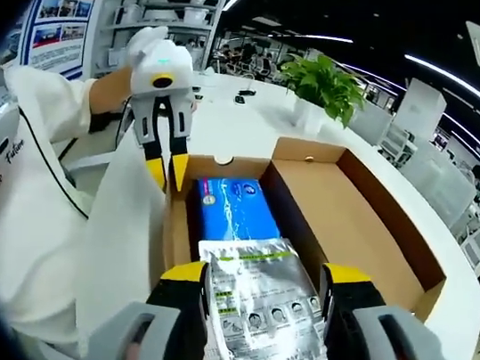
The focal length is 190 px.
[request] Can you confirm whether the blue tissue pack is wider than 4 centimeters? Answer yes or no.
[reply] yes
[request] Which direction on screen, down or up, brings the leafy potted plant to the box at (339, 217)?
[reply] down
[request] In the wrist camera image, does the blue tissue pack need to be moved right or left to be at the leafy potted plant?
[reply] right
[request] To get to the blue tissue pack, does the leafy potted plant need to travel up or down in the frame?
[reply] down
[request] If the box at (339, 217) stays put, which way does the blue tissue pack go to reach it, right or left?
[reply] right
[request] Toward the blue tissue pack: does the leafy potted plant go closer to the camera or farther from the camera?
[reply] closer
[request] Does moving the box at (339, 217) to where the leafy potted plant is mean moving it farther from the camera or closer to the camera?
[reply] farther
